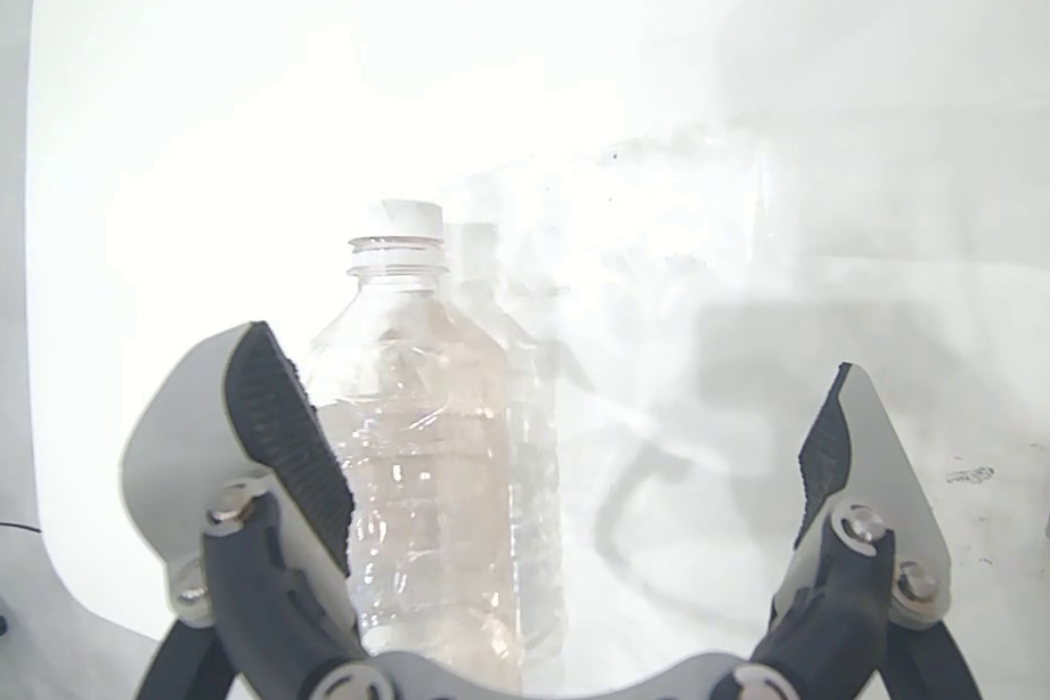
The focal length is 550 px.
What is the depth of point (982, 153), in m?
0.15
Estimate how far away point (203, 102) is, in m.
0.23
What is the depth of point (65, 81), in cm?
25.2
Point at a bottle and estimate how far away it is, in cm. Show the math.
Location: (475, 243)
Endpoints: (483, 225), (562, 645)
Apparent span = √((562 − 483)² + (645 − 225)²) = 427 px
True span ≈ 16.2 cm
Distance = focal length × true span ÷ apparent span = 550 × 16.2 ÷ 427 = 20.9 cm
